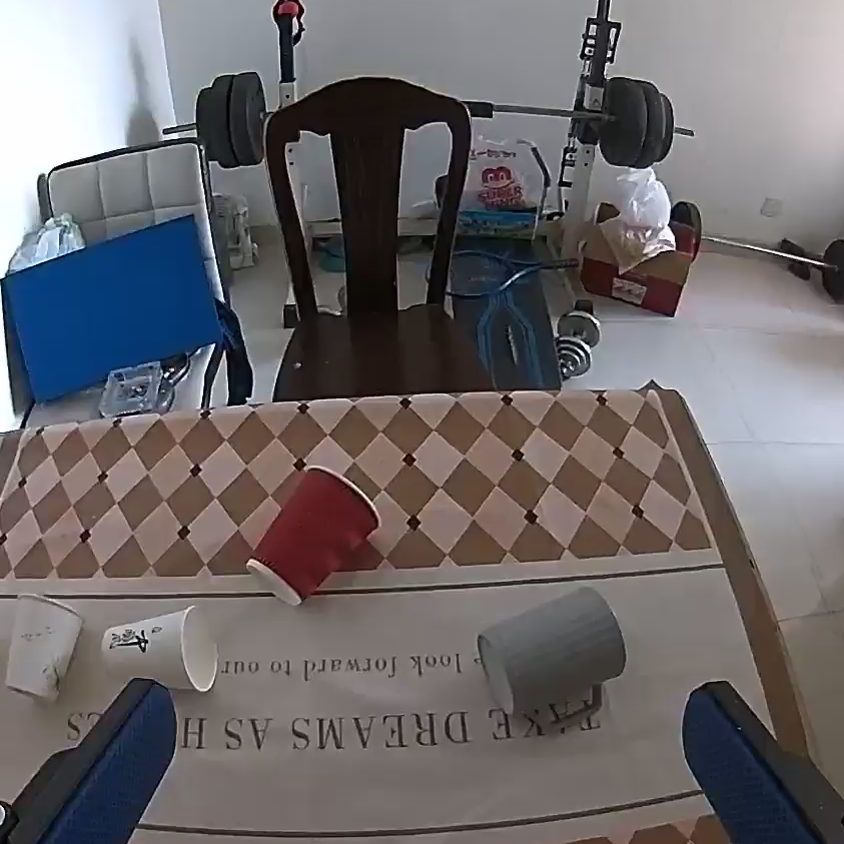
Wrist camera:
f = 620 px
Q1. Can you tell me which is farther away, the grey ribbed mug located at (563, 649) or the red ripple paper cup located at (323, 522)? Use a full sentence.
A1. Given the grey ribbed mug located at (563, 649) and the red ripple paper cup located at (323, 522), the farther one from the lens is the red ripple paper cup.

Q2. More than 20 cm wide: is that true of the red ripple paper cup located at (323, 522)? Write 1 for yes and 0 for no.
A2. 0

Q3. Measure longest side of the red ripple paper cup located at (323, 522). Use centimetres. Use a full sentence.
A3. The physical length of the red ripple paper cup located at (323, 522) comes to roughly 12.4 cm.

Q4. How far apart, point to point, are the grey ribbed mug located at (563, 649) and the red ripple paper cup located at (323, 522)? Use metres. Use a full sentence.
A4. The red ripple paper cup located at (323, 522) lies at a distance from the grey ribbed mug located at (563, 649) of about 0.239 m.

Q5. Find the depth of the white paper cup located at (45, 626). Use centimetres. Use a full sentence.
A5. From where the picture was taken, the white paper cup located at (45, 626) is about 48.8 cm away.

